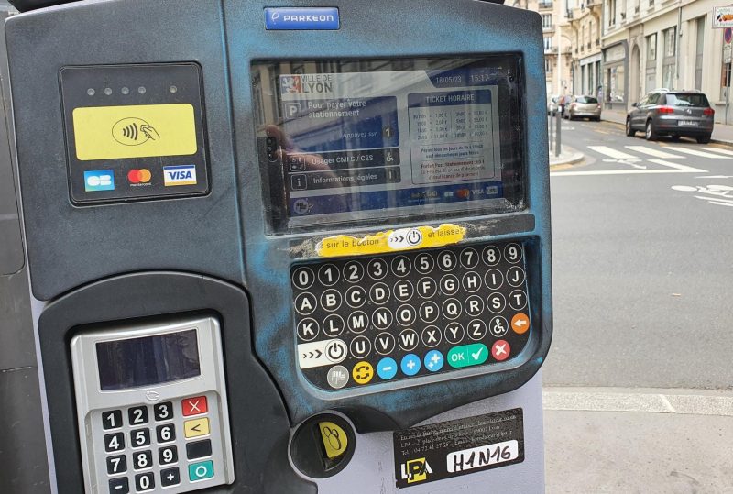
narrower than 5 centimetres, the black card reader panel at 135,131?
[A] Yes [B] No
B
